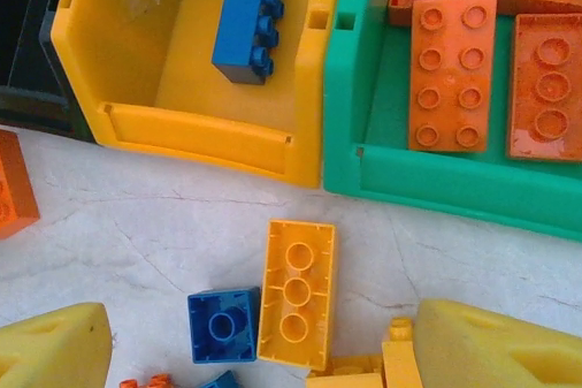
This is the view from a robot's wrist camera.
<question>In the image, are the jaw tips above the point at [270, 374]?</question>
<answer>Yes.</answer>
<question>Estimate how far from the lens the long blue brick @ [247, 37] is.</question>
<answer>8.5 inches.</answer>
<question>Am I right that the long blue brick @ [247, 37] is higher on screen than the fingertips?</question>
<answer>Yes.</answer>
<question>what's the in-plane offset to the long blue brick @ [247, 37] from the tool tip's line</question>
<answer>Left: 0.2 inches, up: 1.1 inches.</answer>
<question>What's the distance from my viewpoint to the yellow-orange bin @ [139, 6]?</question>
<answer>9.2 inches.</answer>
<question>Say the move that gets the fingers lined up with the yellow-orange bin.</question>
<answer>Left: 2.4 inches, up: 1.5 inches.</answer>
